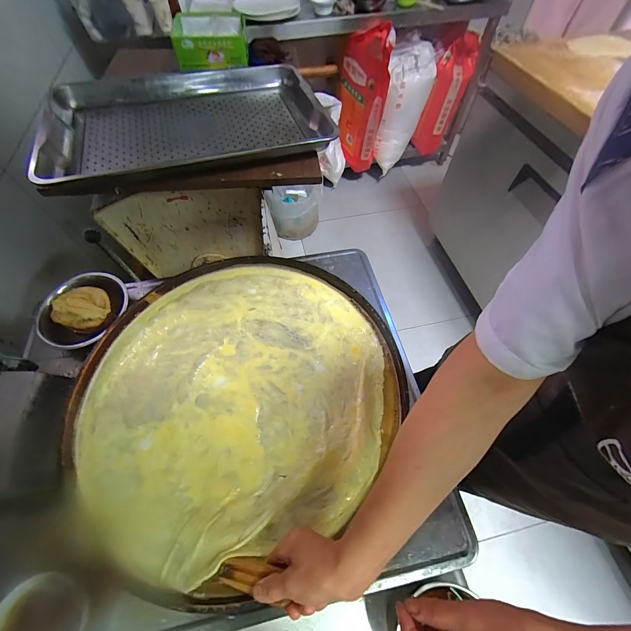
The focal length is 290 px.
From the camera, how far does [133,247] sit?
0.77 meters

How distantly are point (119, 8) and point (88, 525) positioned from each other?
1.56m

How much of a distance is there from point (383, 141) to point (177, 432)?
2.02m

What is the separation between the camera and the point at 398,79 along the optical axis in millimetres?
1516

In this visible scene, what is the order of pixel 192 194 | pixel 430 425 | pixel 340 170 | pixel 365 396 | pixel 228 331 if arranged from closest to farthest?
pixel 430 425, pixel 365 396, pixel 228 331, pixel 192 194, pixel 340 170

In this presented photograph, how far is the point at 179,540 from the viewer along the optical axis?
380 millimetres

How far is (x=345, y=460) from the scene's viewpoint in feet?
1.40

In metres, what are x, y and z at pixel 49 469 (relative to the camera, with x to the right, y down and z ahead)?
(-0.429, 0.249, 0.464)

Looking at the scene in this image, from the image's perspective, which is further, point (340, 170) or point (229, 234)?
point (340, 170)

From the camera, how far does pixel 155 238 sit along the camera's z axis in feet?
2.52

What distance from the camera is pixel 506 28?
1705mm

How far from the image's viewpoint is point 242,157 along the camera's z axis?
1.942 feet

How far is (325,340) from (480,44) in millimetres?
2151

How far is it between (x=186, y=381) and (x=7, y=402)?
272 millimetres

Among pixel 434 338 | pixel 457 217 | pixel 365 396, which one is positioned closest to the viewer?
pixel 365 396

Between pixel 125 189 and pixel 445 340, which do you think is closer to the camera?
pixel 125 189

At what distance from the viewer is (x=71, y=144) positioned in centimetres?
65.5

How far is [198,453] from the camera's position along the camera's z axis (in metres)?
0.44

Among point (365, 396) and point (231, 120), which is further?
point (231, 120)

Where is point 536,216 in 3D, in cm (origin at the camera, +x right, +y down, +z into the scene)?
(82.0, -37.0, 107.1)

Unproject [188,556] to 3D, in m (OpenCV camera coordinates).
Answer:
(-0.160, 0.304, 0.362)

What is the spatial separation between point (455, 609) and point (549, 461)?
240 mm

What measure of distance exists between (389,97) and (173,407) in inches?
71.93
